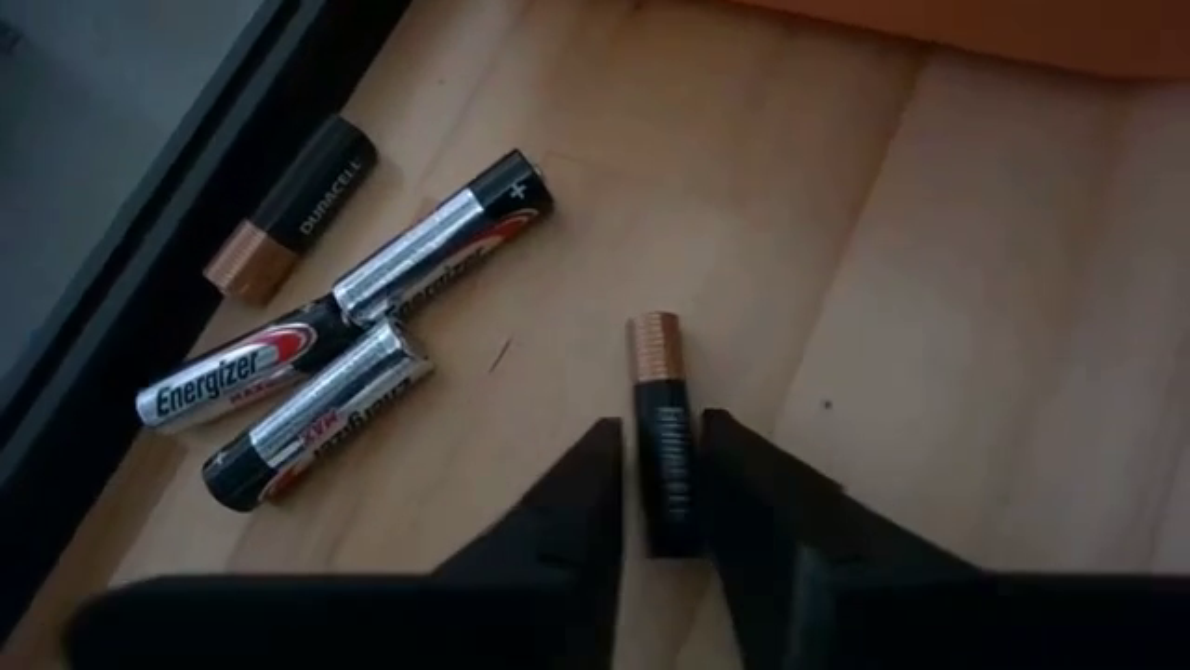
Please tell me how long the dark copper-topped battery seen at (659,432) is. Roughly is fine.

0.04 m

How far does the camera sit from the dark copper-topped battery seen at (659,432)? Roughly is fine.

0.10 m

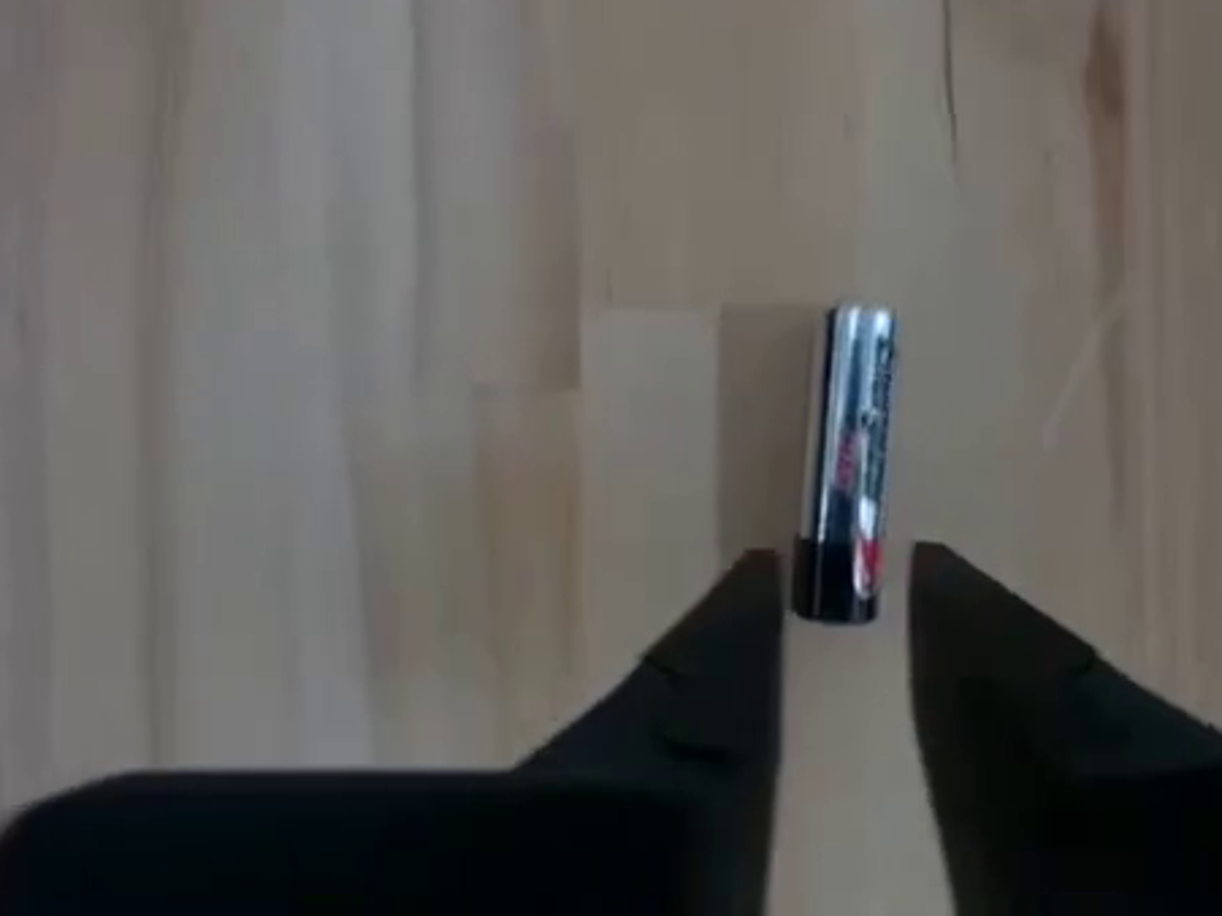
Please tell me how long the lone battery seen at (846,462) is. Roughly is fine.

0.05 m

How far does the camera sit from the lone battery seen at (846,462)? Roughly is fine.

0.14 m

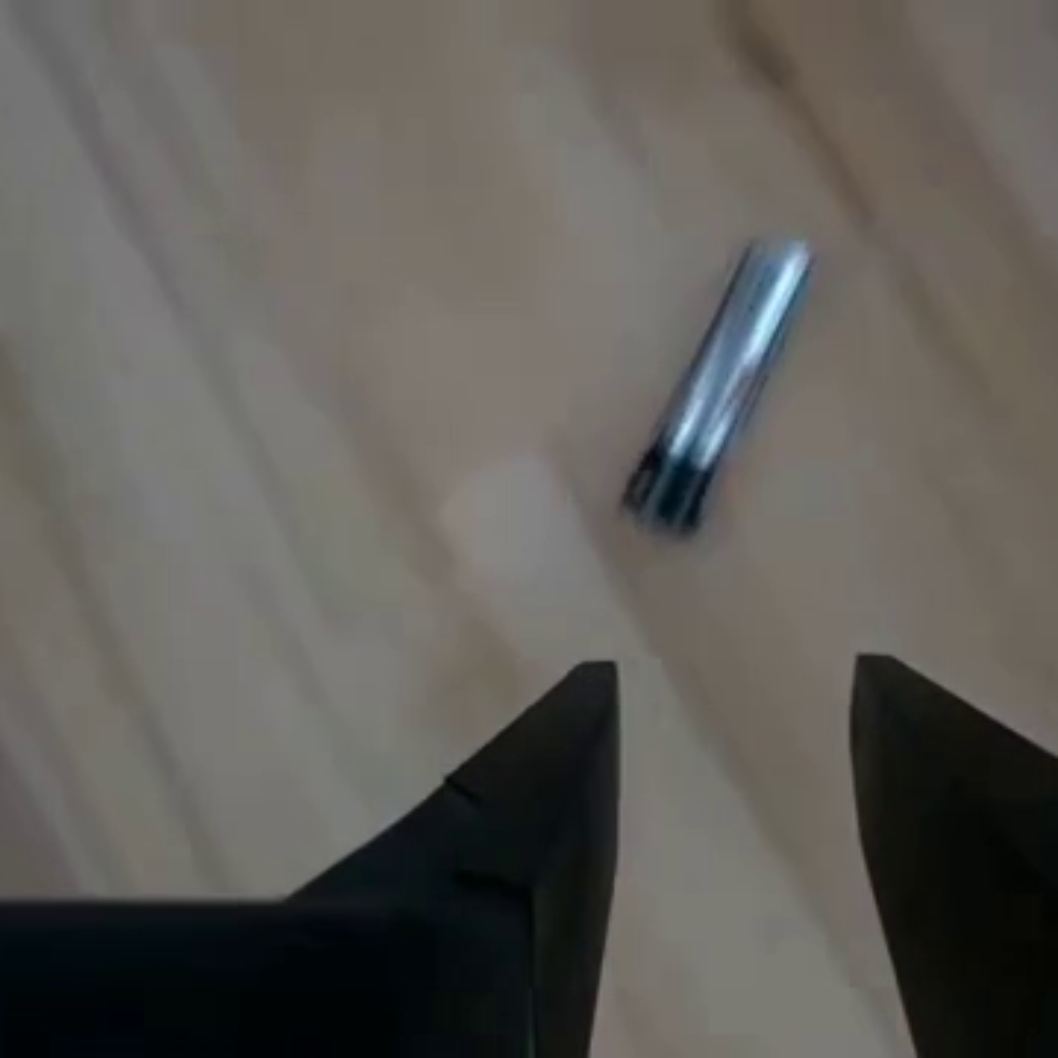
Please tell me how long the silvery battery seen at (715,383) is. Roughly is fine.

0.05 m

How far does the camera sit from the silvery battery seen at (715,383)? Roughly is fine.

0.15 m

